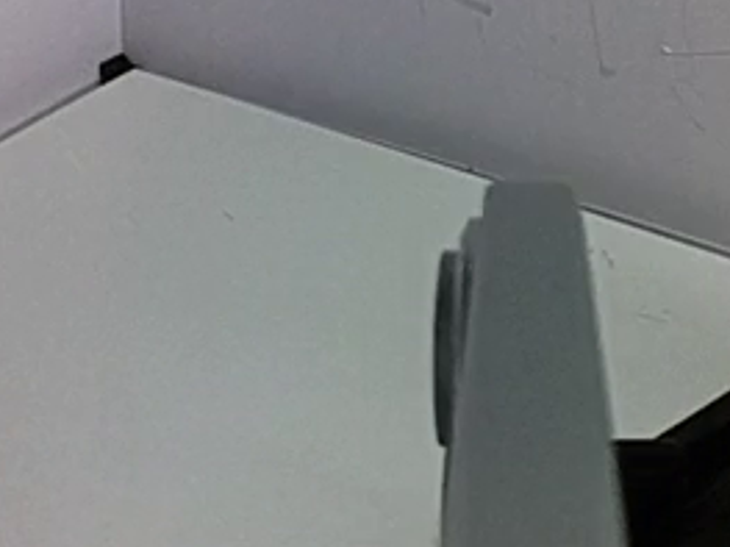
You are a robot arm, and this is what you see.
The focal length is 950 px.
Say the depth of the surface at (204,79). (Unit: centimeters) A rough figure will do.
about 77 centimeters

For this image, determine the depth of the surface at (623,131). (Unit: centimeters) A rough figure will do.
about 62 centimeters

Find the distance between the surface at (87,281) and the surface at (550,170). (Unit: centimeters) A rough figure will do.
about 33 centimeters

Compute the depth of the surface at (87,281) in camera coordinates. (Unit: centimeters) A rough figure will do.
about 52 centimeters

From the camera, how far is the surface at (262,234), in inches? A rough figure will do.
about 22 inches

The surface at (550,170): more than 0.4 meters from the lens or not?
yes

